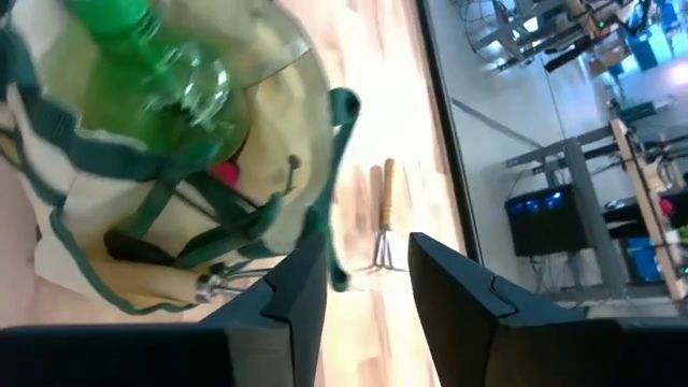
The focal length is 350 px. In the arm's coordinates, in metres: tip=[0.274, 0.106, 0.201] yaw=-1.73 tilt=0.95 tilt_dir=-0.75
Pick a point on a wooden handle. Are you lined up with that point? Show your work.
Wooden handle: pixel (390, 168)
Going straight down, the gripper lands at: (178, 299)
Offset right in the image ≈ 0.238 m
Offset up in the image ≈ 0.183 m
Image right, in the arm's axes = (cos(yaw), sin(yaw)) = (cos(-1.73), sin(-1.73)) = (-0.159, -0.987)
Image up, in the arm's axes = (-sin(yaw), cos(yaw)) = (0.987, -0.159)
Move = offset right × image right + offset up × image up = 0.238 × (-0.159, -0.987) + 0.183 × (0.987, -0.159) = (0.143, -0.264) m
Target = tip + move = (0.274, 0.106) + (0.143, -0.264) = (0.417, -0.158) m
Distance to move = √(0.143² + (-0.264)²) = 0.300 m
Lined up (within 0.02 m)? 0.300 ≥ 0.02, so no
